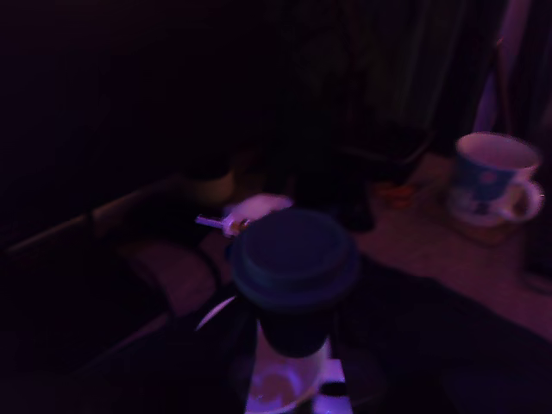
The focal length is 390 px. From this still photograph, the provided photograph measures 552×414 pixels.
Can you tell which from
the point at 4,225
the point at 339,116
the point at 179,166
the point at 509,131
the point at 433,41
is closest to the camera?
the point at 4,225

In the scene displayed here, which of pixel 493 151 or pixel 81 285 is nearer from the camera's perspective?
pixel 81 285

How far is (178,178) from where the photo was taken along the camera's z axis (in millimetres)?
469

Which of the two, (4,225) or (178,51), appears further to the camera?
(178,51)

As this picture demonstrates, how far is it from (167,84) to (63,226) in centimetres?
22.8

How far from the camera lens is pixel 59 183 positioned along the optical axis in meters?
0.27

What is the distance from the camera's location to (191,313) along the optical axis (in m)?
0.32

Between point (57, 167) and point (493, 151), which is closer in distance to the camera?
point (57, 167)

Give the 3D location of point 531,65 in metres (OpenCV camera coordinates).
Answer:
(0.965, -0.555, 1.486)

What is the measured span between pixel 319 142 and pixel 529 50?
1.42 meters

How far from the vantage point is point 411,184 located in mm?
526

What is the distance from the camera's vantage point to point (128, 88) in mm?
280

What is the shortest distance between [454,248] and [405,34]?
0.874ft

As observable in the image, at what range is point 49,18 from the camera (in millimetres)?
226

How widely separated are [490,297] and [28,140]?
0.40m

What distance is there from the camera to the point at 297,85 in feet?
1.42

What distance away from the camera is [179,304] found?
361 millimetres

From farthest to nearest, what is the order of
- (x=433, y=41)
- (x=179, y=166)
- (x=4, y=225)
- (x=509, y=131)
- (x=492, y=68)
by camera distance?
(x=509, y=131) > (x=492, y=68) > (x=433, y=41) > (x=179, y=166) > (x=4, y=225)

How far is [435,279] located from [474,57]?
720 mm

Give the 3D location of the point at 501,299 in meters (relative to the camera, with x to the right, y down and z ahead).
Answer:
(0.210, 0.084, 0.368)

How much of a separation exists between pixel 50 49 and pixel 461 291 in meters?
0.38

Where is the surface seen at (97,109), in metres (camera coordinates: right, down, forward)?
(-0.124, -0.070, 0.270)

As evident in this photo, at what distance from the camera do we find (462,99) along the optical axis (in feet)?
3.11
